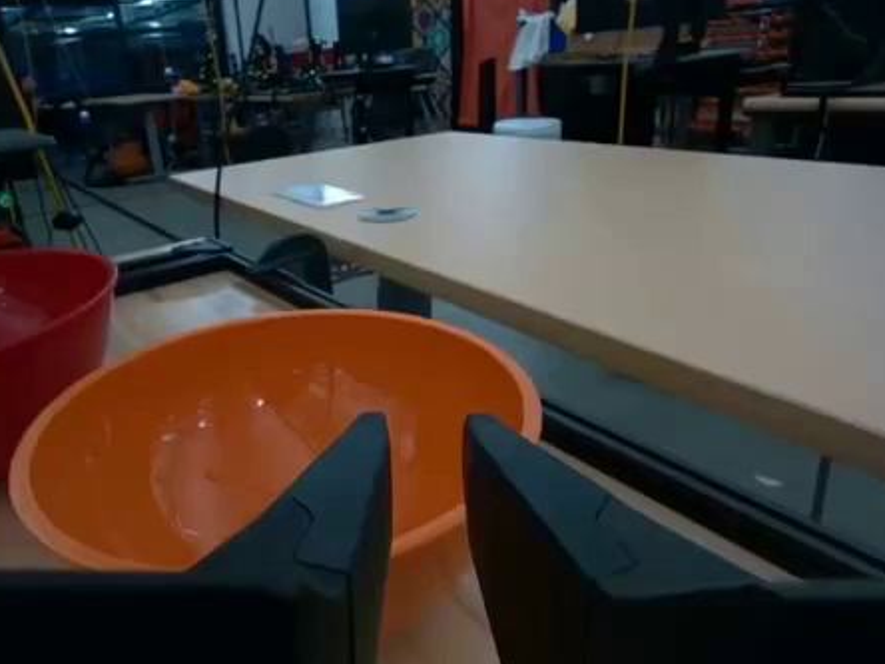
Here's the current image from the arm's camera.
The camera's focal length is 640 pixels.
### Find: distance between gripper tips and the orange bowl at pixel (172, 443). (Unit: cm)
around 25.0 cm

